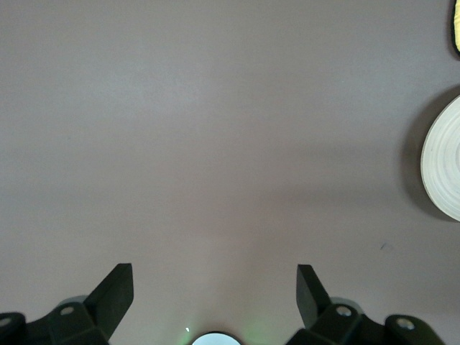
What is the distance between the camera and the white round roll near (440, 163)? Maybe 565 mm.
